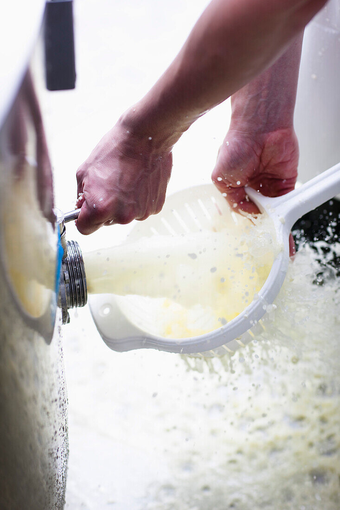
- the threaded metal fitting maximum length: 0.075 m
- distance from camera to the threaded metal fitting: 0.656 m
